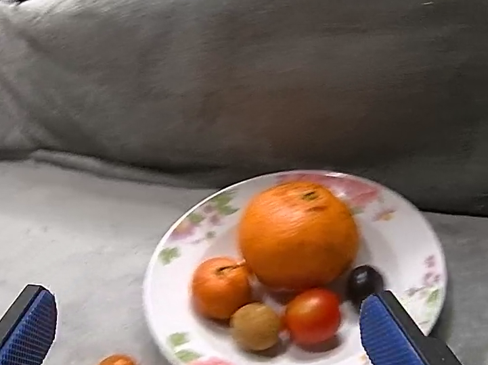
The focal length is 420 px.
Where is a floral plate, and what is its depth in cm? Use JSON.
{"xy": [399, 242], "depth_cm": 24.3}
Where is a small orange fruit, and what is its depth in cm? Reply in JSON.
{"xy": [219, 282], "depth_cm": 23.4}
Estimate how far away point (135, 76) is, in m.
0.321
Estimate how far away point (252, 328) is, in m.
0.214
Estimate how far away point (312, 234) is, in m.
0.221
